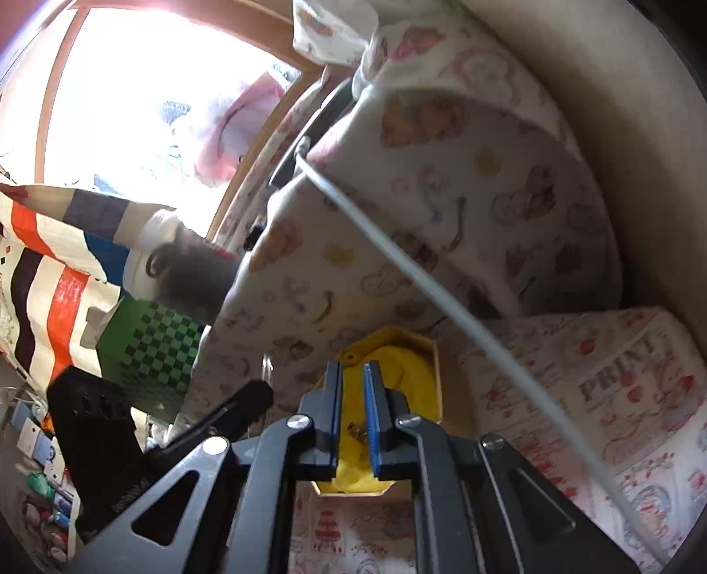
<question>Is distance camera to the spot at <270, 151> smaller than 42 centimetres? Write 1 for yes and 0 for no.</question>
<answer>1</answer>
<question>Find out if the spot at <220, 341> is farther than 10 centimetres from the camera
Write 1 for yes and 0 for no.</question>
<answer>1</answer>
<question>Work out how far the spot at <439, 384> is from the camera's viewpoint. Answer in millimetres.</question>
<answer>Approximately 131 millimetres.</answer>
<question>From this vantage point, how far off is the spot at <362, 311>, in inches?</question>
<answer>7.9 inches or so.</answer>
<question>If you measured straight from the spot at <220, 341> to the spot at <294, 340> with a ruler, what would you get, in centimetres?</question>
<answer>About 7.1 centimetres apart.</answer>
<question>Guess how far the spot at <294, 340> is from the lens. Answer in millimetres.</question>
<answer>Maybe 229 millimetres.</answer>
